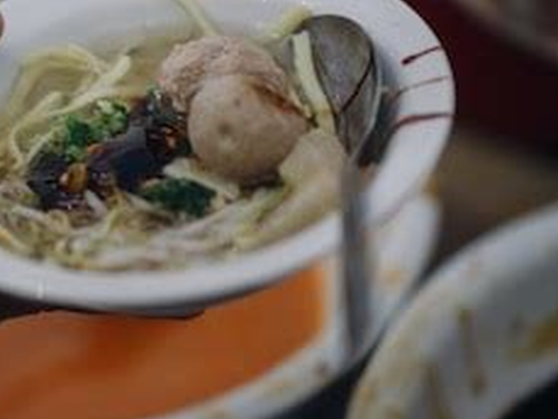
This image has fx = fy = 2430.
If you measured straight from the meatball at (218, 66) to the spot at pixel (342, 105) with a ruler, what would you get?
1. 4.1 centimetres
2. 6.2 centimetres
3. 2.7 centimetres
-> 1.
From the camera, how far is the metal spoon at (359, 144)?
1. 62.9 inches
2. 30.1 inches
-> 2.
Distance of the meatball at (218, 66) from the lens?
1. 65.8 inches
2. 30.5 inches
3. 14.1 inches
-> 2.
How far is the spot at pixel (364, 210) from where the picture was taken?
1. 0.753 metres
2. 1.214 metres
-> 1.
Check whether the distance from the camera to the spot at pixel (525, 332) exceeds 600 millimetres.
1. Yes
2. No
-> 1.
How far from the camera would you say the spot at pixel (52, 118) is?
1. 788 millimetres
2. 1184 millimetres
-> 1.
